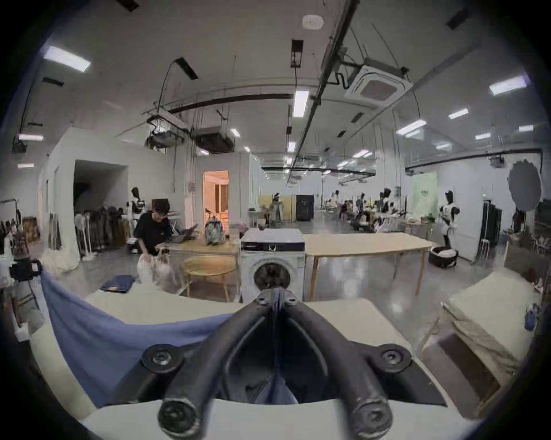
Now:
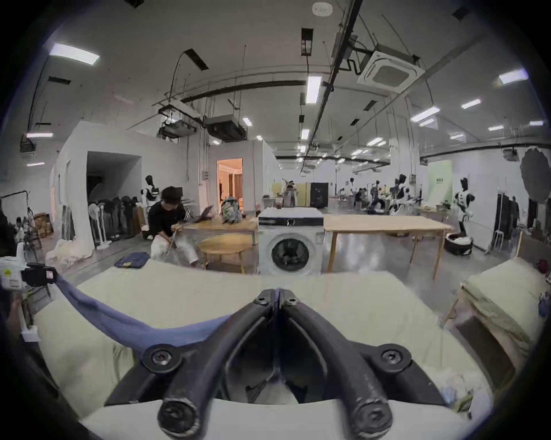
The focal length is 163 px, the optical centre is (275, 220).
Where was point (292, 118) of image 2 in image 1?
[279, 129]
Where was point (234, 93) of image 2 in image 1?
[222, 104]
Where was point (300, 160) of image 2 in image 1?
[287, 171]
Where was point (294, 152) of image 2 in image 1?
[280, 164]
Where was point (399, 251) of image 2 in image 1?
[383, 266]
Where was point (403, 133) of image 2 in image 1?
[388, 144]
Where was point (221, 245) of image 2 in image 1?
[204, 266]
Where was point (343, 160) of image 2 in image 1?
[329, 171]
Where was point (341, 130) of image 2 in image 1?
[328, 142]
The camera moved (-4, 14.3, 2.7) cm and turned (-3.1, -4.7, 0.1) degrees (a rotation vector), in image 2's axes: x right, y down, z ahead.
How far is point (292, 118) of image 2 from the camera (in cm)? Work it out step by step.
Match in image 1: (279, 129)
Lens distortion: too large to triangulate
Depth by eye ≈ 764.5 cm
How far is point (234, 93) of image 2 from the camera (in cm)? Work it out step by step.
Match in image 1: (222, 104)
Lens distortion: too large to triangulate
Depth by eye ≈ 533.6 cm
